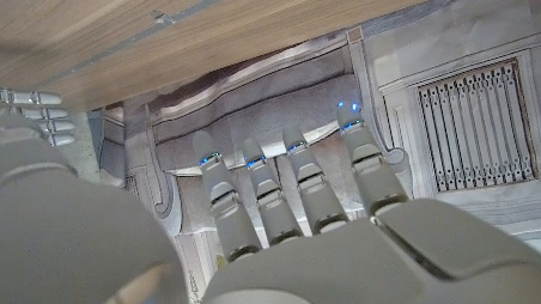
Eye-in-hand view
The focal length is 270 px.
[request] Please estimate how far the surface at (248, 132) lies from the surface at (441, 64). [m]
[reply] 0.385
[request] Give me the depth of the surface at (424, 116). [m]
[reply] 0.519
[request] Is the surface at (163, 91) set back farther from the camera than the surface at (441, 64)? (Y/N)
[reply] Y
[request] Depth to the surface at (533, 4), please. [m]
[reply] 0.461
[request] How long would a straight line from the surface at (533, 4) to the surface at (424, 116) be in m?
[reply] 0.202
